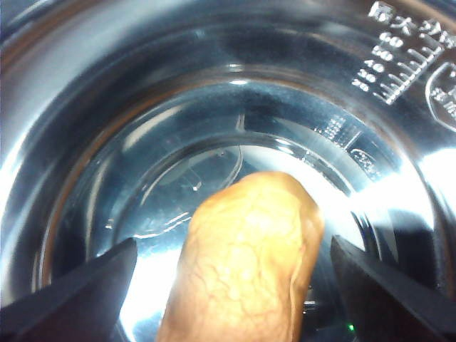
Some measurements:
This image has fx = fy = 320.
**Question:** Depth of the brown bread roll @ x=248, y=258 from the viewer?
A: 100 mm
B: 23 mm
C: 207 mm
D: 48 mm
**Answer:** A

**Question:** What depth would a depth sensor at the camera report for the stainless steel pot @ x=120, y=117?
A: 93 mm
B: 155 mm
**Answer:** B

